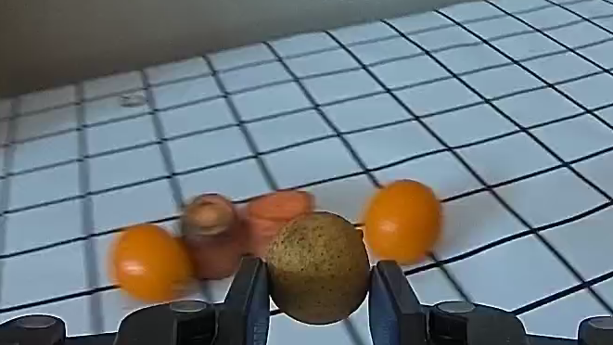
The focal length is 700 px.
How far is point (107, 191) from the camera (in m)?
0.356
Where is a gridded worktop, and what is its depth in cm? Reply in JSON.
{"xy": [599, 101], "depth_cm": 40.5}
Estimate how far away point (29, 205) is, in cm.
34.7
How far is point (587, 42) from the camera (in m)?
0.486
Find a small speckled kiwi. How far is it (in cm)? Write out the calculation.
Pixel: (319, 266)
Endpoints: (305, 213), (331, 323)
Apparent size = √((331 − 305)² + (323 − 213)²) = 113 px
Real size ≈ 2.5 cm
Distance = focal length × real size / apparent size = 700 × 2.5 / 113 = 15.5 cm
